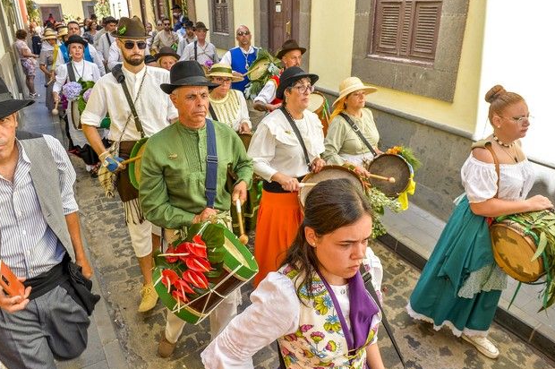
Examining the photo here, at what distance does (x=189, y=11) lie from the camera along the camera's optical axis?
15.0 m

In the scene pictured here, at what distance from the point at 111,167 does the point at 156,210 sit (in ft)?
2.77

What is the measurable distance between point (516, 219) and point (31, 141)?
10.5 ft

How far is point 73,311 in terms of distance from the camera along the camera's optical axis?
2.46 meters

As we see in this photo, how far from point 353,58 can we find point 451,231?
429 centimetres

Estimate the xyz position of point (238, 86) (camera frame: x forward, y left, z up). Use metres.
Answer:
(7.27, 0.71, 1.78)

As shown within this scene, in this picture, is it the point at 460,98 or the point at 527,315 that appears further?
the point at 460,98

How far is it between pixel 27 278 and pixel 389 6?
5.91m

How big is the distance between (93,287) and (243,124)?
8.01 ft

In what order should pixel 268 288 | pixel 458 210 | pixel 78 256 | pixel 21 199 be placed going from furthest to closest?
1. pixel 458 210
2. pixel 78 256
3. pixel 21 199
4. pixel 268 288

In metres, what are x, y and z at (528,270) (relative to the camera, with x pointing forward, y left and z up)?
(2.73, -1.71, -0.58)

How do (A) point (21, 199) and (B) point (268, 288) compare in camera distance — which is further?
(A) point (21, 199)

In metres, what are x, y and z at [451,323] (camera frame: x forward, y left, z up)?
(3.56, -1.55, -1.24)

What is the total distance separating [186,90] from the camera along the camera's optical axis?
2.86 metres

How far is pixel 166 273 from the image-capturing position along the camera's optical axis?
90.8 inches

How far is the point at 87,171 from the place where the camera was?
7.34 meters

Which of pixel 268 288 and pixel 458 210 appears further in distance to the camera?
pixel 458 210

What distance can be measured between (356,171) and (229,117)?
1908 mm

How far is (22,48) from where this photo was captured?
11.8m

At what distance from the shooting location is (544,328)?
3621 mm

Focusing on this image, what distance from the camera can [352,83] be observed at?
4253mm

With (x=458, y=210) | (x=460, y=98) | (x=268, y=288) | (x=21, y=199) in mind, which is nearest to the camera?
(x=268, y=288)

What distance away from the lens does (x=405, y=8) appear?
5855 mm
